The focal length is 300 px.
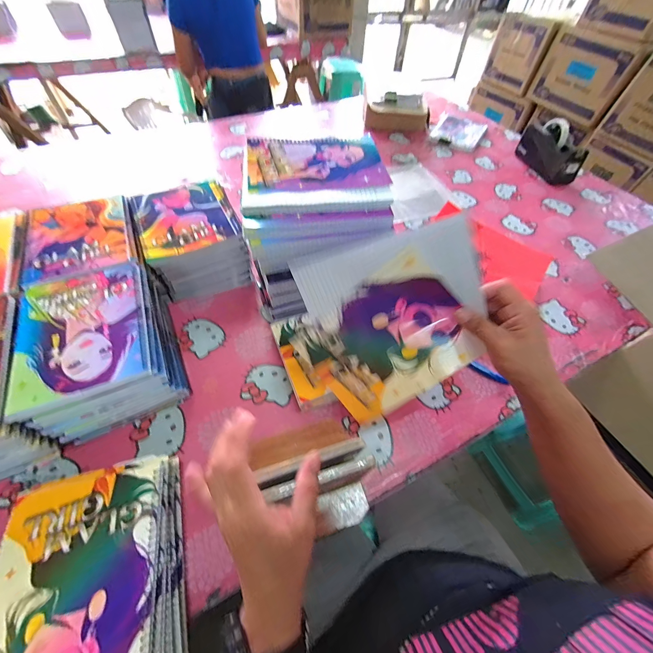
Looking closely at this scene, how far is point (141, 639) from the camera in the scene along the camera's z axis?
266mm

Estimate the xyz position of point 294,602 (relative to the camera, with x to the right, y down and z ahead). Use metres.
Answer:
(-0.023, 0.198, 0.212)

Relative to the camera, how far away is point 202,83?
55.54 inches

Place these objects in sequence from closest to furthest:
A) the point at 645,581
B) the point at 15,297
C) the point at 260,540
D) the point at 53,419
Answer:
the point at 260,540, the point at 645,581, the point at 53,419, the point at 15,297

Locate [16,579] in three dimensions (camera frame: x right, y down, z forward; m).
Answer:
(-0.298, 0.243, 0.284)

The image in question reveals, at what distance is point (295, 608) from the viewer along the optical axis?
213 mm

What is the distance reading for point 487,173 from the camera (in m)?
0.87

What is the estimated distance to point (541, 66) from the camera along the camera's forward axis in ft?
5.07

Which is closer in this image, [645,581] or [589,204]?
[645,581]

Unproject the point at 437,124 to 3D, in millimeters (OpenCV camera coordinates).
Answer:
(401, -731, 1067)

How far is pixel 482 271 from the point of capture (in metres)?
0.64

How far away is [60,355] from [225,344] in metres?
0.22

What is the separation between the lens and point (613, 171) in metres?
1.39

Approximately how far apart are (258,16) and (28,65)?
1.09 metres

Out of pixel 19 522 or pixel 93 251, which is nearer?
pixel 19 522

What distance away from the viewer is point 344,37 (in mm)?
1778

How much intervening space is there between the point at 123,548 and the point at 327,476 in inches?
8.67

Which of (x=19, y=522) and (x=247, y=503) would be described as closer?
(x=247, y=503)

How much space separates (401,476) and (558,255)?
24.69 inches

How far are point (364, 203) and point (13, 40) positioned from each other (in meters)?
2.46

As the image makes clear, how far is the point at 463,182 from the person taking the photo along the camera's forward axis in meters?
0.86

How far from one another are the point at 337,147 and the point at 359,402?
389 mm

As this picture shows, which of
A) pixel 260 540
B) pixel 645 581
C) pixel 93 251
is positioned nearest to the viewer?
pixel 260 540
